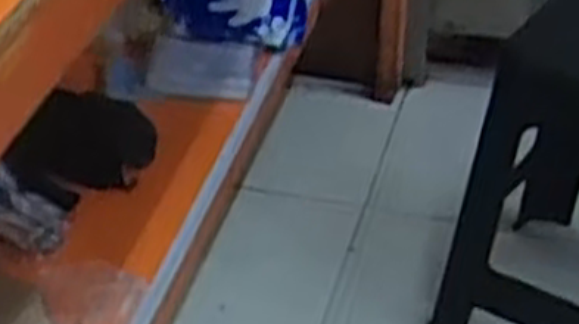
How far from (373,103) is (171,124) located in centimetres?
45.6

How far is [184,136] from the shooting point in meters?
1.648

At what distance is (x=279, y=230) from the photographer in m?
1.696

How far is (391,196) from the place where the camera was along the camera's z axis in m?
1.784

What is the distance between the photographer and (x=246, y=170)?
5.765ft

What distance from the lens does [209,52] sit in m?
1.707

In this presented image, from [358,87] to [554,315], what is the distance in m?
0.741

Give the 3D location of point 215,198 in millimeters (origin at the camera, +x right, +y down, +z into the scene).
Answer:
(-102, 50, 1602)

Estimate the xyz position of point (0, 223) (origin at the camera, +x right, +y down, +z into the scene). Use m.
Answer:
(-0.344, 0.073, 1.361)

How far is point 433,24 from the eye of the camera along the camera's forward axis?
1906 millimetres

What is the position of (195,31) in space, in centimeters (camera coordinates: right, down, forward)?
(-13.9, -19.1, 170.4)

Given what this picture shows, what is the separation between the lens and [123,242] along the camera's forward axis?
5.254ft

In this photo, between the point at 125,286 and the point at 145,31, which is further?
the point at 145,31

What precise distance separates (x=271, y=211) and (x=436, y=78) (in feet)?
1.309

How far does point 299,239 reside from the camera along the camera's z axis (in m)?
1.699

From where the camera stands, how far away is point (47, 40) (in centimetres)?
69.4

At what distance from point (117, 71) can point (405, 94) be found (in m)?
0.531

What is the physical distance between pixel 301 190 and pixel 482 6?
0.457 m

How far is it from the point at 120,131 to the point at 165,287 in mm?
257
